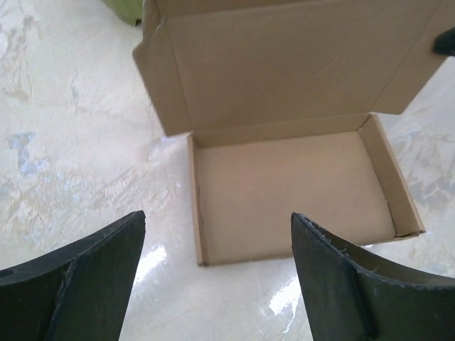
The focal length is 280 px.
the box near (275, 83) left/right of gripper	Right.
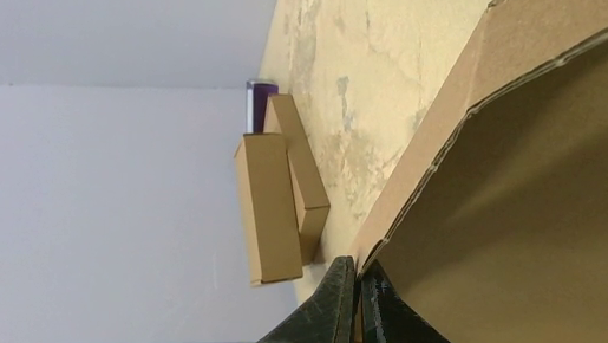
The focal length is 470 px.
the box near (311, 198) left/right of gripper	Left.
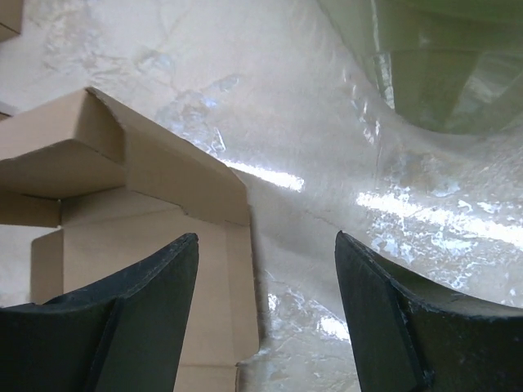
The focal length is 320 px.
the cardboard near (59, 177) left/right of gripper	Left.
